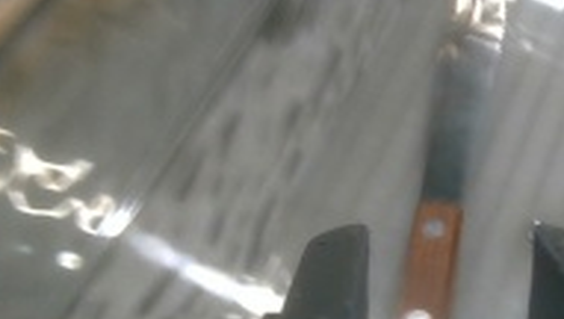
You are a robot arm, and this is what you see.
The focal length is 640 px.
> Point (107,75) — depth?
around 17.4 cm
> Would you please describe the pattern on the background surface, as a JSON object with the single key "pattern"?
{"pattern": "wood-grain-like streaks with darker marks"}
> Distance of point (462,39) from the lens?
around 22.7 cm
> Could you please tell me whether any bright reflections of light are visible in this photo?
Yes, there are.
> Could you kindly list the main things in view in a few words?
Orange-brown-handled tool, shiny clear plastic, grey surface, dark gripper fingers
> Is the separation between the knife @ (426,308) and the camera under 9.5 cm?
nope
